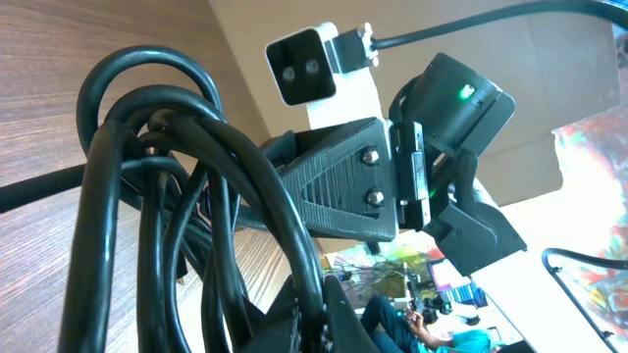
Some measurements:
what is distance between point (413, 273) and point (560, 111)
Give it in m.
1.938
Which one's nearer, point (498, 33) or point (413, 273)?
point (498, 33)
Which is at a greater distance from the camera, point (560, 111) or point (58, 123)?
point (560, 111)
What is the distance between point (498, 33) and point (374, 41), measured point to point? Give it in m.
0.653
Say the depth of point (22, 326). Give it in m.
0.274
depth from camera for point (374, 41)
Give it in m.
0.198
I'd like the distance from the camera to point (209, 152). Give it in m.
0.092
